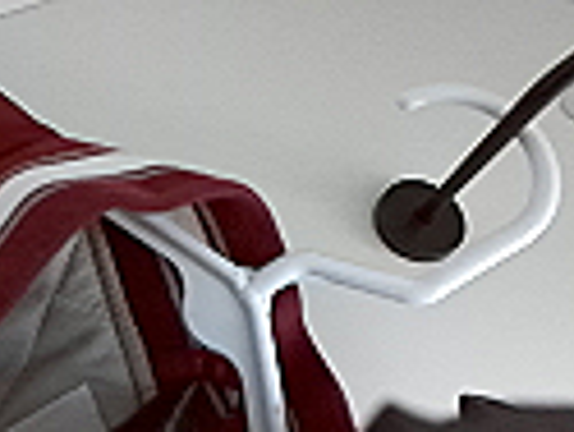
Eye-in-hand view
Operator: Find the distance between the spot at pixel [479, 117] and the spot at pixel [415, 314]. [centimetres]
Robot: Approximately 14 cm.
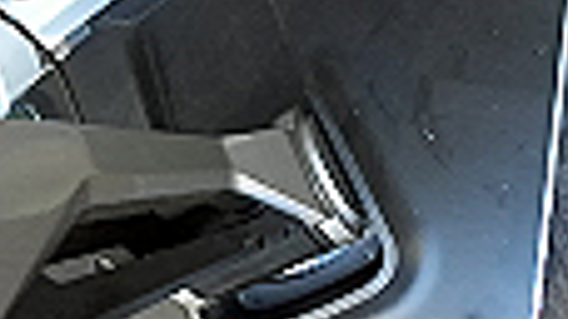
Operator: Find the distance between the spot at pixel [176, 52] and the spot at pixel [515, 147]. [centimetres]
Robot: Approximately 40 cm.
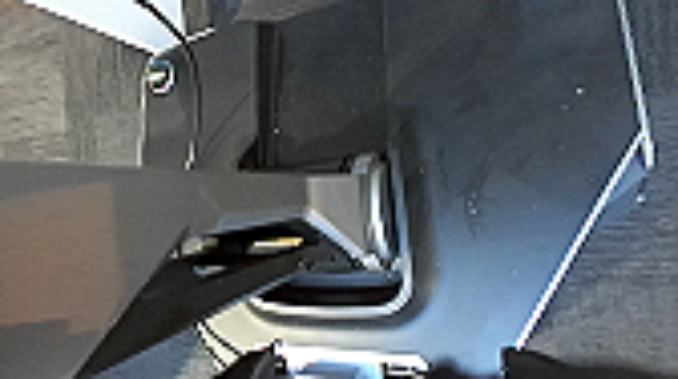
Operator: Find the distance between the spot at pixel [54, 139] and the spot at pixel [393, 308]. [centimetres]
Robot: Approximately 119 cm.
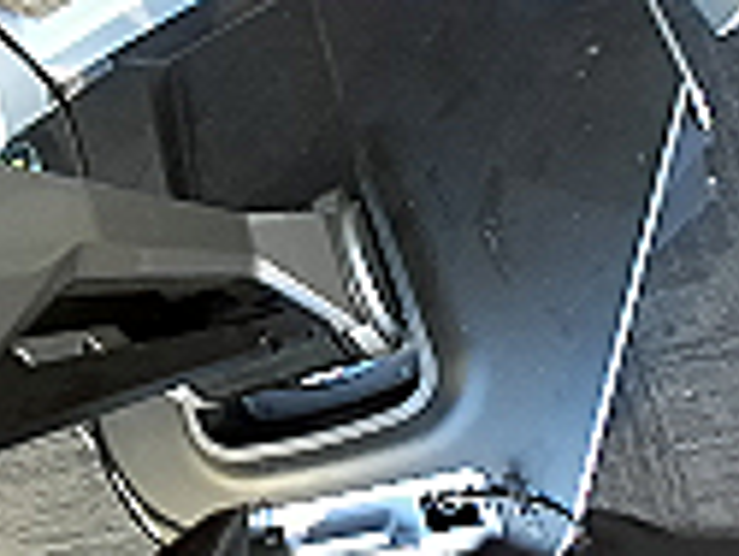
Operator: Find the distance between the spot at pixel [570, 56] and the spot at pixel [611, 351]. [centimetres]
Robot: Approximately 22 cm.
